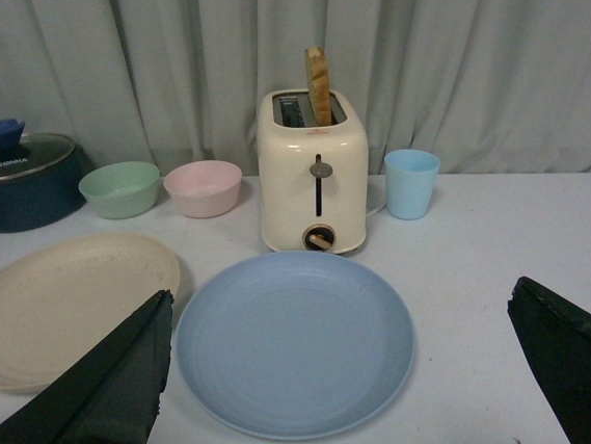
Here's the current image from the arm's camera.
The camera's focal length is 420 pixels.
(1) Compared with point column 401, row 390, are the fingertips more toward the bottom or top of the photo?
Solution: The fingertips are nearer the top of the photo than point column 401, row 390.
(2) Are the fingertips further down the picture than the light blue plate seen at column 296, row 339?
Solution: No.
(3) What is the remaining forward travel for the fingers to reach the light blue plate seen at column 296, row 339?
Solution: Close to 210 millimetres.
